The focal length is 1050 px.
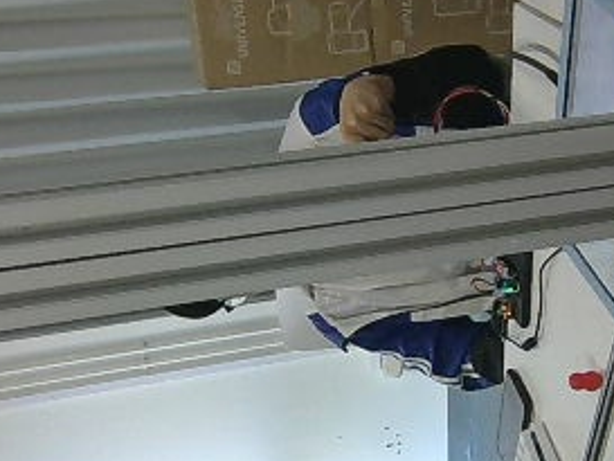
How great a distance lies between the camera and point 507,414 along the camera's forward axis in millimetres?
1394

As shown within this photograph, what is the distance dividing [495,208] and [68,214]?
0.204m

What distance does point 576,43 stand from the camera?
3.230 ft

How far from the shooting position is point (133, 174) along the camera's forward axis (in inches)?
19.73

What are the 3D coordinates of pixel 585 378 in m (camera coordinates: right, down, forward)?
(0.298, 0.159, 1.094)

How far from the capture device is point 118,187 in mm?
489

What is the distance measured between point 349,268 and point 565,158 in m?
0.123

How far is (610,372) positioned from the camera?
0.902m

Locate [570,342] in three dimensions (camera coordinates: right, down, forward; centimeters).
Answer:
(29.8, 12.7, 116.2)

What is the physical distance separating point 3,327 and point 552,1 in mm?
782

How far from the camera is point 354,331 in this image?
1.754m

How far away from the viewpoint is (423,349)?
71.11 inches

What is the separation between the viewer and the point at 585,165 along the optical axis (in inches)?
20.62

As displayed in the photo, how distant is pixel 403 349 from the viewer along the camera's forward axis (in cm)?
182.7

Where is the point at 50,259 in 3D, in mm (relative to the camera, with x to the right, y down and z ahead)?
(-115, 14, 486)
